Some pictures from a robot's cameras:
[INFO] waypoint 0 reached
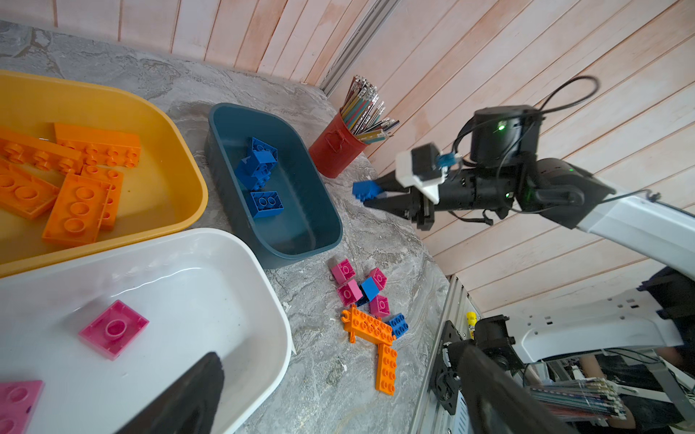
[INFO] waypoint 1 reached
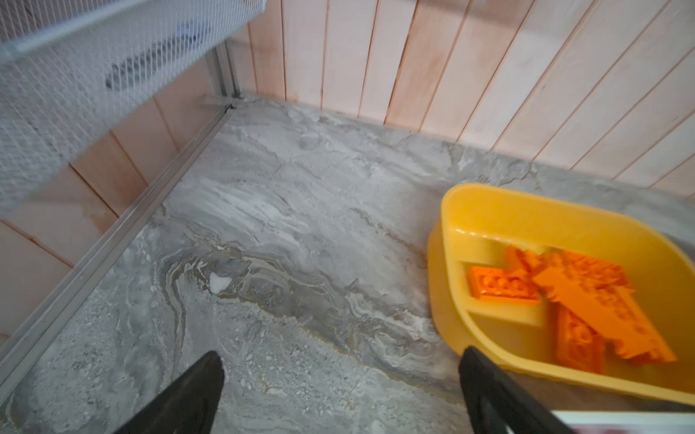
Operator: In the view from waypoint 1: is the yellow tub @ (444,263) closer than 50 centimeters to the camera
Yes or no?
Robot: Yes.
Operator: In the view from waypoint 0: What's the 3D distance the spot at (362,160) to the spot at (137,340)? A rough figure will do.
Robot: I get 64 centimeters.
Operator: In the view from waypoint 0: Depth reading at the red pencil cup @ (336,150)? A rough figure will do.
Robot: Roughly 52 centimeters.
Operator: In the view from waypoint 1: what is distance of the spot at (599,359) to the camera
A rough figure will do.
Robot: About 21 centimeters from the camera.
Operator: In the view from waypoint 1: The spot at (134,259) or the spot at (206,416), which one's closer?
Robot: That's the spot at (206,416).
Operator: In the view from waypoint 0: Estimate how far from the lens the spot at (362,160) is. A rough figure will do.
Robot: Close to 74 centimeters.
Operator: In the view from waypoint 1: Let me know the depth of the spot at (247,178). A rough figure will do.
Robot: Somewhere near 31 centimeters.
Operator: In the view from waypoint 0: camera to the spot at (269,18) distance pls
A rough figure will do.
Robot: About 52 centimeters.
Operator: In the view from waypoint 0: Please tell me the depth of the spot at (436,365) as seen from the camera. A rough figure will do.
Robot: About 49 centimeters from the camera.
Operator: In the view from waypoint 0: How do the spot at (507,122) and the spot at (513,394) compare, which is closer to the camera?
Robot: Should be the spot at (513,394).
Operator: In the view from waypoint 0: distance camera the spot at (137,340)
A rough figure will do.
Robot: Approximately 22 centimeters.
